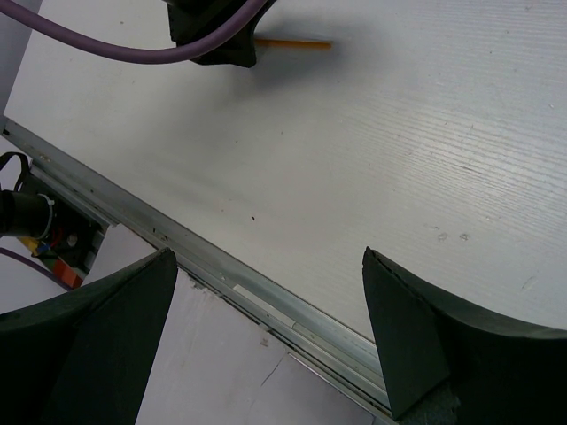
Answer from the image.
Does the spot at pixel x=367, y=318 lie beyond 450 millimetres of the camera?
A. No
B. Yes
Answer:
A
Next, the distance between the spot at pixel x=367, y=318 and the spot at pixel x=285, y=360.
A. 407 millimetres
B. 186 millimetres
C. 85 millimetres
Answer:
C
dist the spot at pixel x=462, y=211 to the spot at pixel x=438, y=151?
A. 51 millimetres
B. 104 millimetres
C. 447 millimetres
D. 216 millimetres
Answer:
A
